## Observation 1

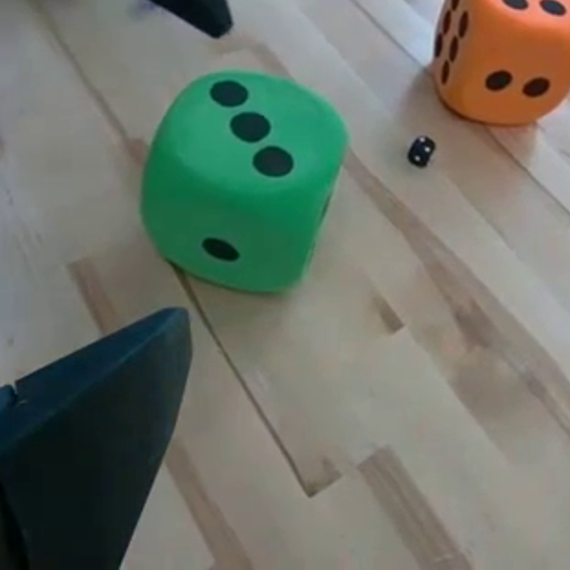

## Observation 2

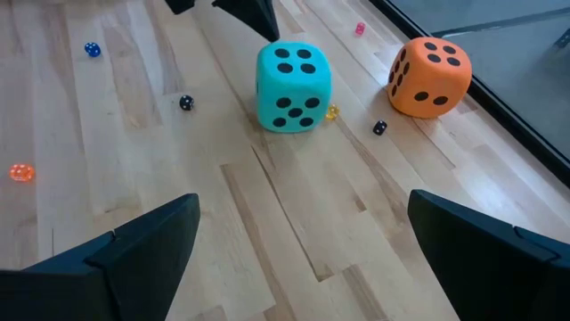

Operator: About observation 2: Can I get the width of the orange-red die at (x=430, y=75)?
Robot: 10.1 cm.
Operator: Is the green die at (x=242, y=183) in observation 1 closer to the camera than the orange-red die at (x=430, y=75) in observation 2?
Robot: Yes.
